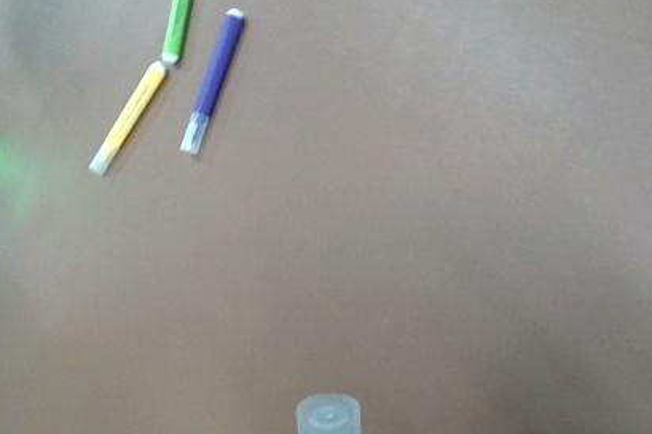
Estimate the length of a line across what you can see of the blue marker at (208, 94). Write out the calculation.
Actual size: about 13.3 cm
Edges: (188, 151), (238, 10)
Size in the image = sqrt((238 - 188)^2 + (151 - 10)^2) = 150 px
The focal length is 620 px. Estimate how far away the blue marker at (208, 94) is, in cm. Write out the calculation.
Depth = focal length * actual size / size in the image = 620 * 13.3 / 150 = 55.0 cm
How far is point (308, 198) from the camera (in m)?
0.461
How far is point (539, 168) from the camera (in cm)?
35.8
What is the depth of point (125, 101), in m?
0.642
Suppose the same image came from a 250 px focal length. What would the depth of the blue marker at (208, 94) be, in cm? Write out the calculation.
Depth = focal length * actual size / size in the image = 250 * 13.3 / 150 = 22.2 cm
